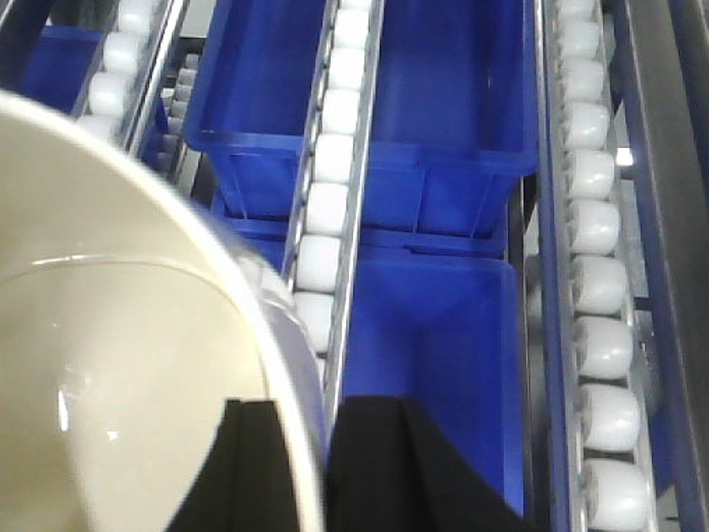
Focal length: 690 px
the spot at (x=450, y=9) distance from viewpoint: 935 mm
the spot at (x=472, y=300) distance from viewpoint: 832 mm
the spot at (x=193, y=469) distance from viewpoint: 168 mm
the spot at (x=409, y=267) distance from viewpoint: 786 mm
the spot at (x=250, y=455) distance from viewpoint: 94 mm
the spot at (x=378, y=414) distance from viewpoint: 108 mm
